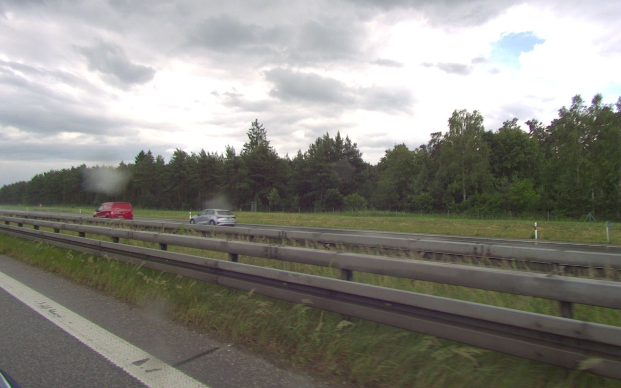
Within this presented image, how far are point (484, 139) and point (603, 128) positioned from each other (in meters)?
17.3

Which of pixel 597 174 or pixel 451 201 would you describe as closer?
pixel 597 174

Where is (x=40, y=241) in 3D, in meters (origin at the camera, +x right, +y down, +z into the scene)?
(-7.14, 1.22, 10.67)

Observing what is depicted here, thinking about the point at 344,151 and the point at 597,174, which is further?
the point at 344,151

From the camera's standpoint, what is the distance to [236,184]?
7947cm

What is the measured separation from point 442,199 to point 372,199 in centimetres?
1371

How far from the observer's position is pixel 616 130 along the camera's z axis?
125 feet

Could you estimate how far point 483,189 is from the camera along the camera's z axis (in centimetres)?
5378

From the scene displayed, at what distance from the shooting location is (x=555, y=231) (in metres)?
30.2

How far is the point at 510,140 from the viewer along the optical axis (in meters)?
55.8

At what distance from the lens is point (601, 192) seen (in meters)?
38.2

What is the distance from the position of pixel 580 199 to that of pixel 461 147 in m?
14.8

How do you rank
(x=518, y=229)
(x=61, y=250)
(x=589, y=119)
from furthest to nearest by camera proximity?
(x=589, y=119), (x=518, y=229), (x=61, y=250)

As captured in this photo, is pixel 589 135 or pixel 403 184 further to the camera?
pixel 403 184

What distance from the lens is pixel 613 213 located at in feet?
124

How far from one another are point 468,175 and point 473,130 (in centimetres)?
567

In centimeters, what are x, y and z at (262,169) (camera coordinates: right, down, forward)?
(-954, -475, 8012)

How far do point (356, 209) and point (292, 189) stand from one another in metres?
17.9

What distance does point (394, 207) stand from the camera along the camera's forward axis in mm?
62622

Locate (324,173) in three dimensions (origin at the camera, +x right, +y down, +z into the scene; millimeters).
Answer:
(2280, -3250, 63464)

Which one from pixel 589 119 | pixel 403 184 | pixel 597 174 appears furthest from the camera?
pixel 403 184

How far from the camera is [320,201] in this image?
217 ft

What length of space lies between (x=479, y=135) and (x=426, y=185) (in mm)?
9377
